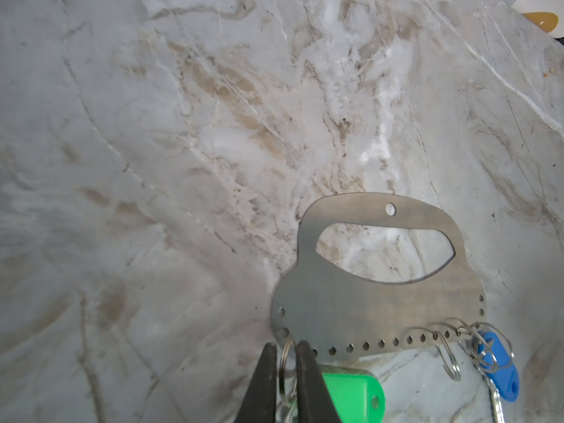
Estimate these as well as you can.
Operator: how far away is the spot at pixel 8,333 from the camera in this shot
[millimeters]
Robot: 79
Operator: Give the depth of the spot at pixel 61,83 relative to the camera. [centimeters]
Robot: 10.0
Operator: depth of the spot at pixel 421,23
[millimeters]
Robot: 191
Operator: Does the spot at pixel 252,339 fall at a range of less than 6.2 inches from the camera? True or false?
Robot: true
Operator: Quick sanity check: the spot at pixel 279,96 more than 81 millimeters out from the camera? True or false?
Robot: true
